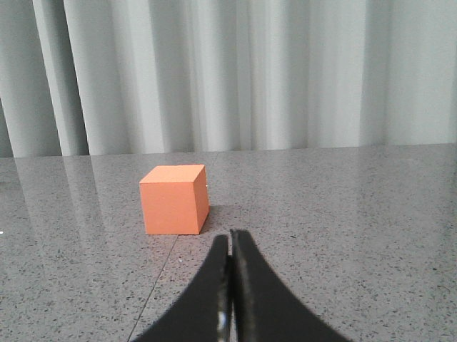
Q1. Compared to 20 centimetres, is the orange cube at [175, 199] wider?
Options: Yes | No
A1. No

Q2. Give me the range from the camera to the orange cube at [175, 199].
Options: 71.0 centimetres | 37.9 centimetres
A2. 37.9 centimetres

